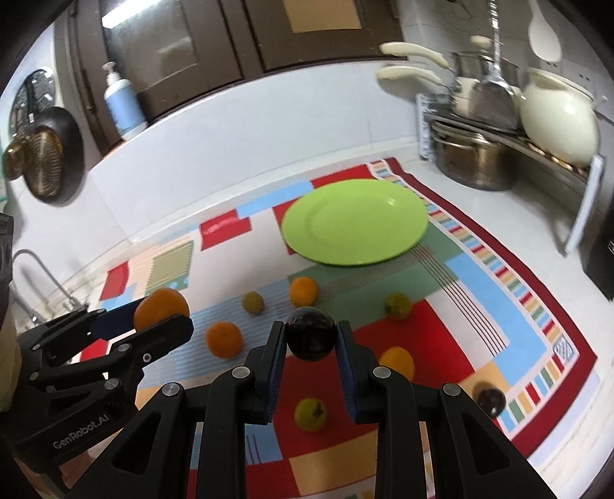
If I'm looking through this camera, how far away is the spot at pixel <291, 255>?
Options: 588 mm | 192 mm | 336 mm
336 mm
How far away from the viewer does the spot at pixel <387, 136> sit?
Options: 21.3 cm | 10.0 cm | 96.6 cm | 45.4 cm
45.4 cm
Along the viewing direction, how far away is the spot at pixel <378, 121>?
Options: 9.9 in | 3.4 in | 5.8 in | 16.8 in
16.8 in
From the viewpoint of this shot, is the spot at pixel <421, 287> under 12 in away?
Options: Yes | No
Yes
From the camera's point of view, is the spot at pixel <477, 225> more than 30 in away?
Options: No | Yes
No
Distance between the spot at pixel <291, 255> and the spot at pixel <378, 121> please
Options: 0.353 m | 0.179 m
0.353 m
